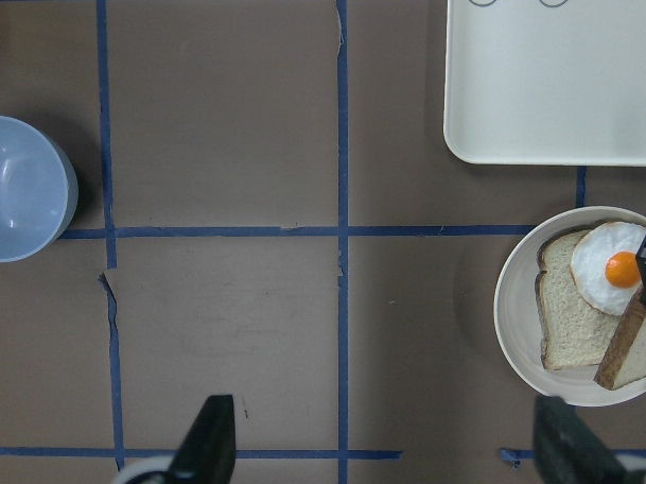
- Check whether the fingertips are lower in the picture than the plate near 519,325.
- Yes.
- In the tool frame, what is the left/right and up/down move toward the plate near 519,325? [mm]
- Right 164 mm, down 76 mm.
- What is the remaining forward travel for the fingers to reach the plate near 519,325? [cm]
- 33.3 cm.
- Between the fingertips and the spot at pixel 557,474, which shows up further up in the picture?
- The fingertips.
